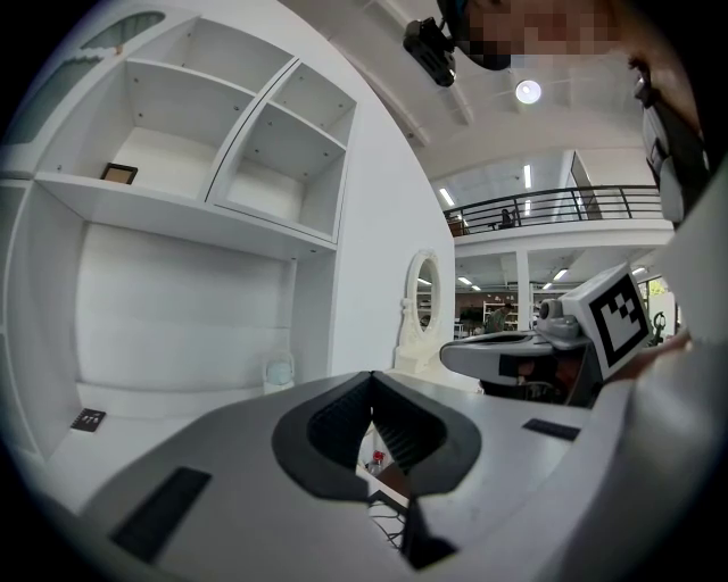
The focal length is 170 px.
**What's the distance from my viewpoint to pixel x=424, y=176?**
Looks like 144.7 cm.

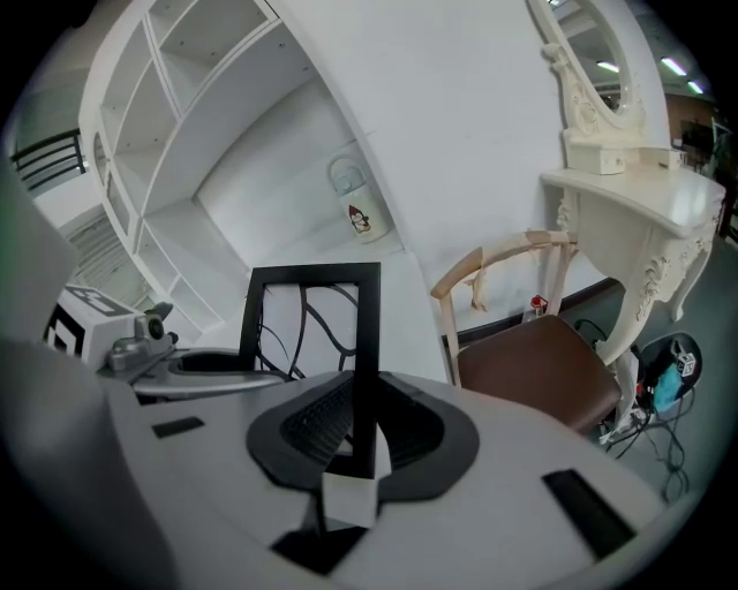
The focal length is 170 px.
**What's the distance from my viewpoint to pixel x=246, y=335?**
Looks like 12.8 cm.

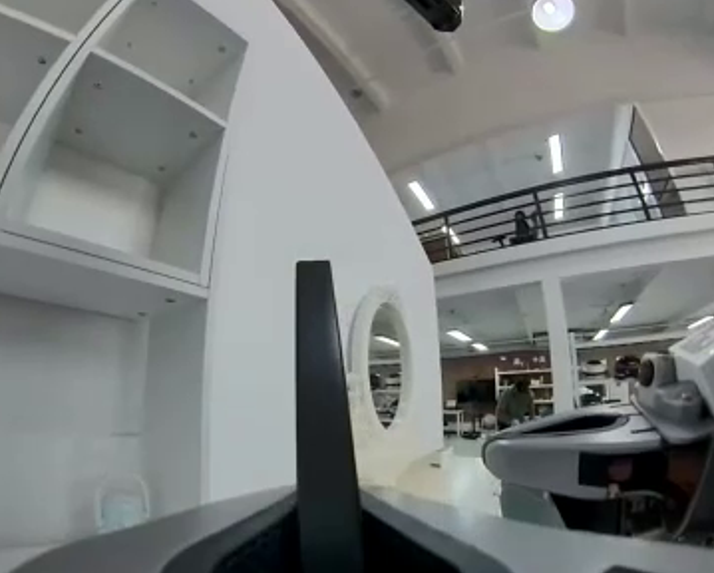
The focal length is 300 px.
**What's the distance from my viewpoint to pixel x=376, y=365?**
Looks like 145.8 cm.

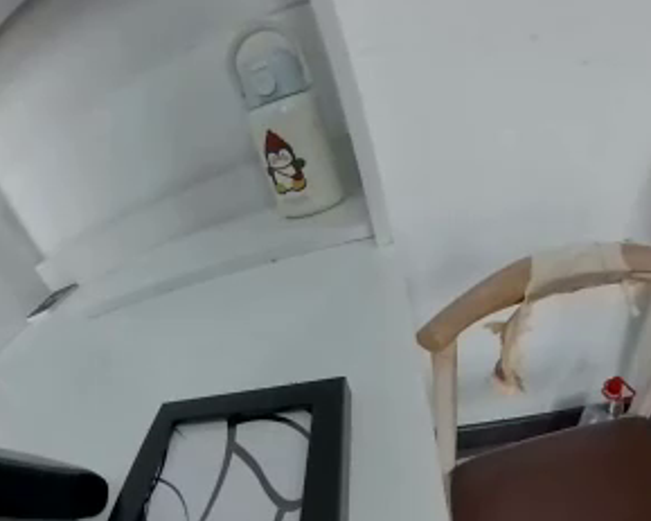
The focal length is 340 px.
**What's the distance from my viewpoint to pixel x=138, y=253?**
Looks like 58.4 cm.

